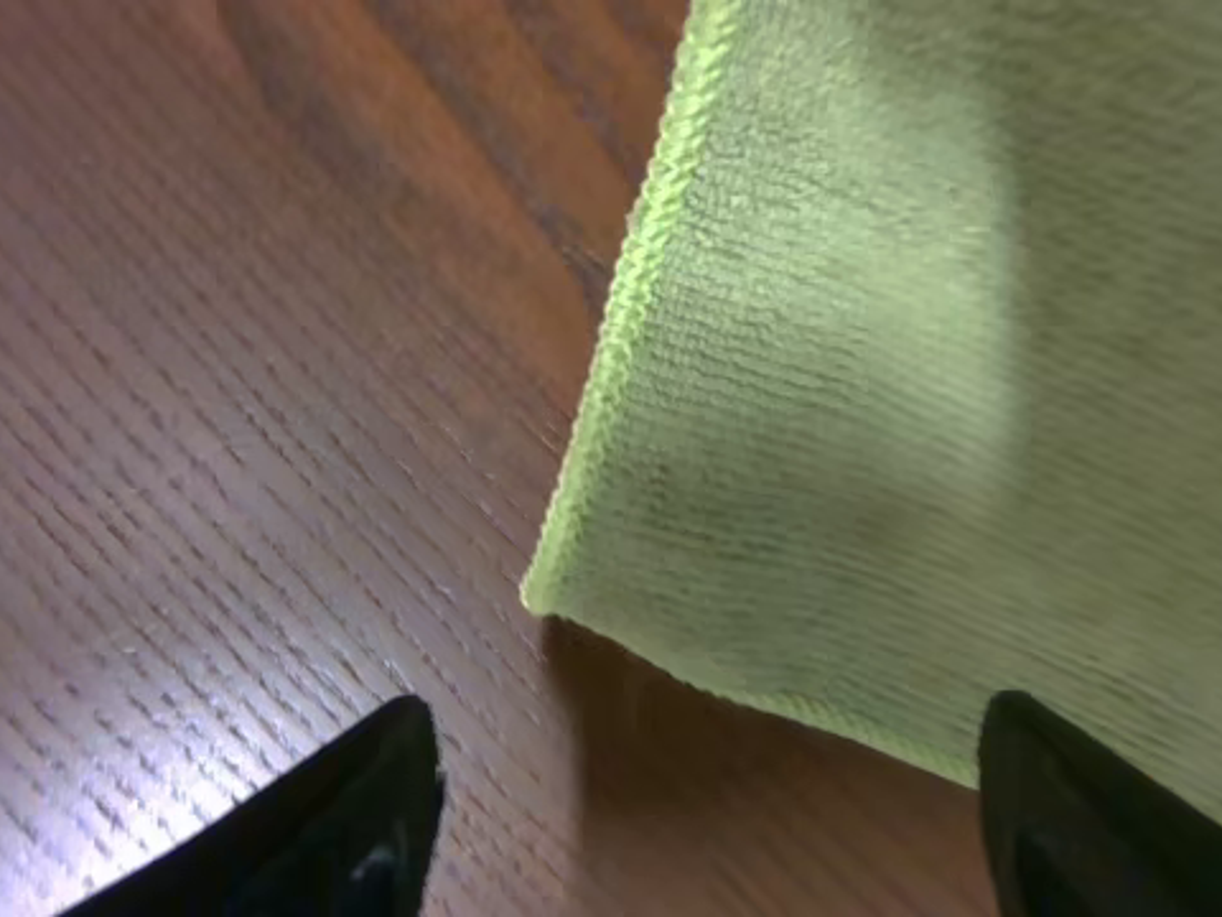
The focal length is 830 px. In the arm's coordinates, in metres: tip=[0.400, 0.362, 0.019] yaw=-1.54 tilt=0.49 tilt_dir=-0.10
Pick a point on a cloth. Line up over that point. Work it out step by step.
Cloth: pixel (1047, 424)
Where the gripper would land: (684, 702)
Offset right in the picture: about 0.054 m
Offset up in the picture: about 0.041 m
Picture right, in the arm's axes = (cos(yaw), sin(yaw)) = (cos(-1.54), sin(-1.54)) = (0.031, -1.000)
Picture up, in the arm's axes = (-sin(yaw), cos(yaw)) = (1.000, 0.031)
Move = offset right * picture right + offset up * picture up = 0.054 * (0.031, -1.000) + 0.041 * (1.000, 0.031) = (0.043, -0.053) m
Target = tip + move = (0.400, 0.362) + (0.043, -0.053) = (0.443, 0.309) m
Length of the move = sqrt(0.043^2 + (-0.053)^2) = 0.068 m
Lined up before the move (within 0.02 m)? 0.068 >= 0.02, so no
